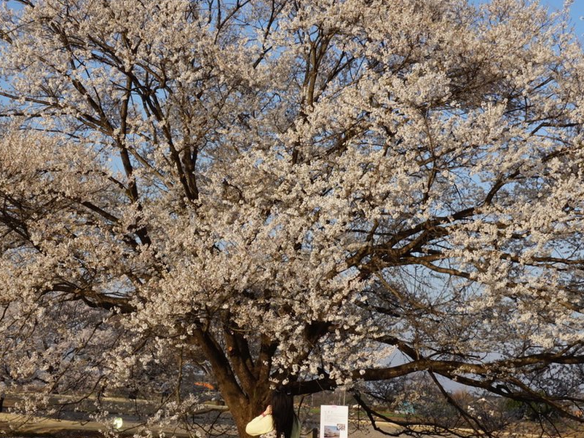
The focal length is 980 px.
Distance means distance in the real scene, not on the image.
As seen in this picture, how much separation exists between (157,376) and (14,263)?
4.78 meters

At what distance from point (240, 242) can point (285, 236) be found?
859mm

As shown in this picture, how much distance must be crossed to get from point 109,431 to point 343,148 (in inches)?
244

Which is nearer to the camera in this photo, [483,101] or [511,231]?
[511,231]

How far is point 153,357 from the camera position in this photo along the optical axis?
15.2 m

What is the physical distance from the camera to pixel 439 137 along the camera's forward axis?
14.0m

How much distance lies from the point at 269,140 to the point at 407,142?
2467mm

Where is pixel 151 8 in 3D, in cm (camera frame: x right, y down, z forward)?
(-224, -335, 1538)

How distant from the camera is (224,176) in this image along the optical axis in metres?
15.6

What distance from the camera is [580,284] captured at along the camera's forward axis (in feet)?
51.3

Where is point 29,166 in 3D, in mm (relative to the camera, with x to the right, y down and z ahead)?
(-3814, -768, 13966)

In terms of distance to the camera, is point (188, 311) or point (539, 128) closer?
point (188, 311)

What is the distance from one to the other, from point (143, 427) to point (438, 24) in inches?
313

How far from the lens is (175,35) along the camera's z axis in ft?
49.1

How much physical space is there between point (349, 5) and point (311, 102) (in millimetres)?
1711

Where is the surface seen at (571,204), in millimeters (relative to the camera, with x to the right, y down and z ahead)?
(3891, -208, 13886)

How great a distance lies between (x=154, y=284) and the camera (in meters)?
14.0

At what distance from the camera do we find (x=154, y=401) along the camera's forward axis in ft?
60.3

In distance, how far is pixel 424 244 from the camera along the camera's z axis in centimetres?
1550

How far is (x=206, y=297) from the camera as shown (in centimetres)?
1329

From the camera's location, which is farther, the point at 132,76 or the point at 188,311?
the point at 132,76
